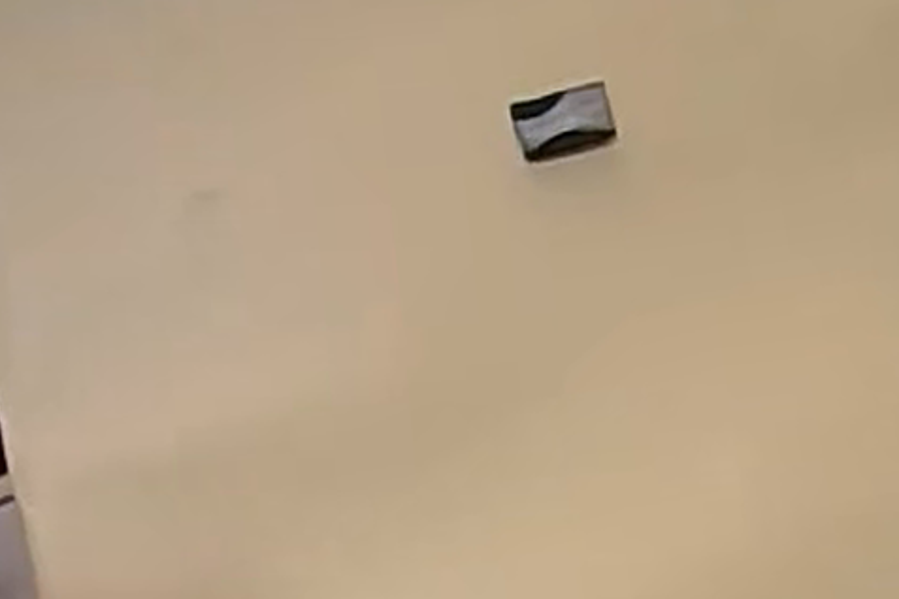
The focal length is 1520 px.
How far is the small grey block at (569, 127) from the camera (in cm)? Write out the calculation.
Edge pixels: (514, 136), (611, 110)
True span ≈ 2.3 cm
Apparent span = √((611 - 514)² + (136 - 110)²) = 100 px
Distance from the camera = focal length · true span / apparent span = 1520 · 2.3 / 100 = 35.0 cm
